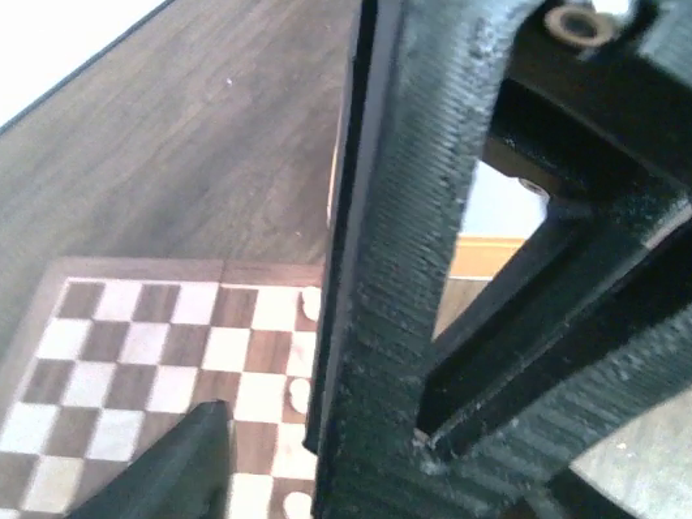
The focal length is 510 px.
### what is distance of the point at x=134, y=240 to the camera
It's roughly 431 millimeters from the lens.

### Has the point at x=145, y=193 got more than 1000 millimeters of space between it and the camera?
No.

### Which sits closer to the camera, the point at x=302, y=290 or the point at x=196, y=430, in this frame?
The point at x=196, y=430 is closer.

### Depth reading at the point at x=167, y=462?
68 millimeters.

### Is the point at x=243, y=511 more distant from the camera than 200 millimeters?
Yes.

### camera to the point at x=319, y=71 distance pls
That's 533 millimeters.

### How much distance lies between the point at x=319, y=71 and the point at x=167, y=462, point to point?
That's roughly 516 millimeters.

